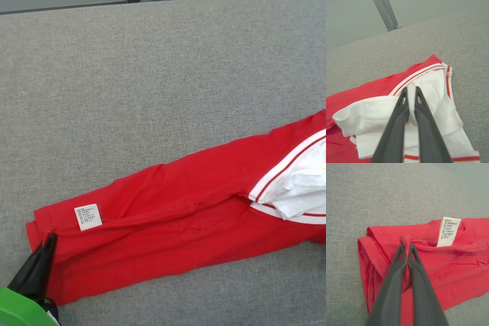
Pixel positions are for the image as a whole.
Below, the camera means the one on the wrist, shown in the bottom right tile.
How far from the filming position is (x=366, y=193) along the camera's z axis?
6.57 inches

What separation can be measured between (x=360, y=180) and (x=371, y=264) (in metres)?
0.14

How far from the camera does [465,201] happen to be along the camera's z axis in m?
0.31

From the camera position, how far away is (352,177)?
0.549ft

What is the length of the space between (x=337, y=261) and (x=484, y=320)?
252 mm

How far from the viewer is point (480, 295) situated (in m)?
0.20

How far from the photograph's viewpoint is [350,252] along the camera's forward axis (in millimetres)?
129

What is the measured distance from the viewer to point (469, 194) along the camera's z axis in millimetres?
341

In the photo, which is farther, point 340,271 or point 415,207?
point 415,207

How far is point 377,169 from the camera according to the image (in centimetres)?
20.0

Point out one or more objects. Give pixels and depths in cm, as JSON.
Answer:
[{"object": "red hem", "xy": [376, 237], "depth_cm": 13.1}]

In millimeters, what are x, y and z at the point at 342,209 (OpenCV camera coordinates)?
(-87, -46, 141)

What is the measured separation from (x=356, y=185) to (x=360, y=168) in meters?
0.04

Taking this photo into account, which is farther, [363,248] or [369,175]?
[369,175]

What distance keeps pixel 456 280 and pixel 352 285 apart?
0.15m

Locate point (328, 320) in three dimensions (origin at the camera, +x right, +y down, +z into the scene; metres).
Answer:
(-0.077, 0.074, 0.103)

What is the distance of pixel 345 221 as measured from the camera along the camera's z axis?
0.454ft

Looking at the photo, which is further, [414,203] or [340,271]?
[414,203]
